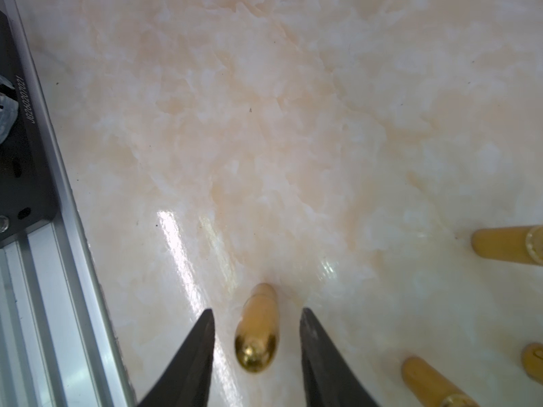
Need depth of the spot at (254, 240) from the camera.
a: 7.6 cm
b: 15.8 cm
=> b
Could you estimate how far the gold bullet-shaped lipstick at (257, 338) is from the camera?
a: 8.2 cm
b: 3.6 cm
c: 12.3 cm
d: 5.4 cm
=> a
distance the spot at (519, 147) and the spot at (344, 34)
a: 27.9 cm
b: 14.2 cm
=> b
